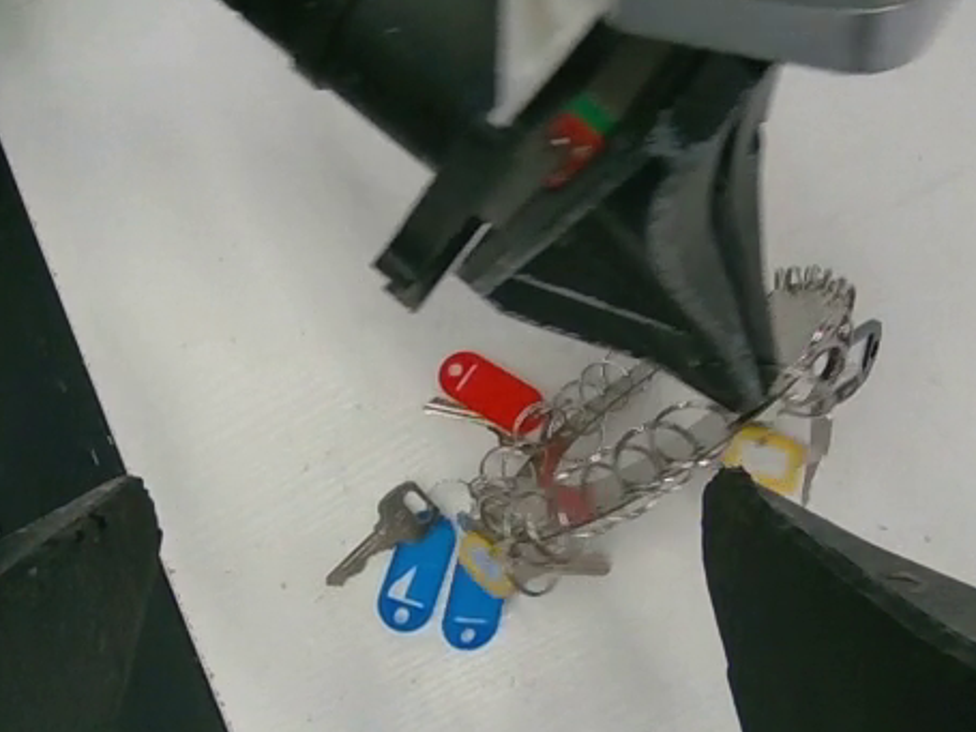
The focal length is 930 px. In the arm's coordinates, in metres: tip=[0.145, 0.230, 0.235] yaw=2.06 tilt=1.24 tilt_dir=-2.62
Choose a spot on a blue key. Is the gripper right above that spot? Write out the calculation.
Blue key: pixel (423, 557)
Going straight down, the gripper lands at: (486, 628)
Error right in the image ~ -0.024 m
Error up in the image ~ 0.027 m
Image right, in the arm's axes = (cos(yaw), sin(yaw)) = (cos(2.06), sin(2.06)) = (-0.470, 0.883)
Image up, in the arm's axes = (-sin(yaw), cos(yaw)) = (-0.883, -0.470)
Move = error right * image right + error up * image up = -0.024 * (-0.470, 0.883) + 0.027 * (-0.883, -0.470) = (-0.013, -0.034) m
Goal = tip + move = (0.145, 0.230) + (-0.013, -0.034) = (0.132, 0.196) m
Length of the move = sqrt((-0.013)**2 + (-0.034)**2) = 0.036 m
Lined up (within 0.02 m)? 0.036 >= 0.02, so no
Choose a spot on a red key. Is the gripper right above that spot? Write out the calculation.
Red key: pixel (481, 385)
Going straight down, the gripper lands at: (486, 628)
Error right in the image ~ 0.001 m
Error up in the image ~ 0.097 m
Image right, in the arm's axes = (cos(yaw), sin(yaw)) = (cos(2.06), sin(2.06)) = (-0.470, 0.883)
Image up, in the arm's axes = (-sin(yaw), cos(yaw)) = (-0.883, -0.470)
Move = error right * image right + error up * image up = 0.001 * (-0.470, 0.883) + 0.097 * (-0.883, -0.470) = (-0.086, -0.045) m
Goal = tip + move = (0.145, 0.230) + (-0.086, -0.045) = (0.059, 0.185) m
Length of the move = sqrt((-0.086)**2 + (-0.045)**2) = 0.097 m
Lined up (within 0.02 m)? 0.097 >= 0.02, so no
